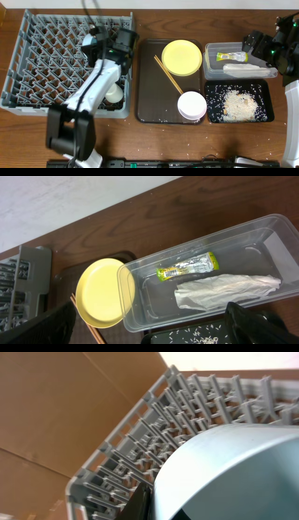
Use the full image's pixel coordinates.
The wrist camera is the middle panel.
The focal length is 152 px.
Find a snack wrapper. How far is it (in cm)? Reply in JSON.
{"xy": [188, 266], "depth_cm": 33.6}
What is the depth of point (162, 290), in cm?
37.5
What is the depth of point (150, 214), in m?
0.457
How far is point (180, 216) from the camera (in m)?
0.421
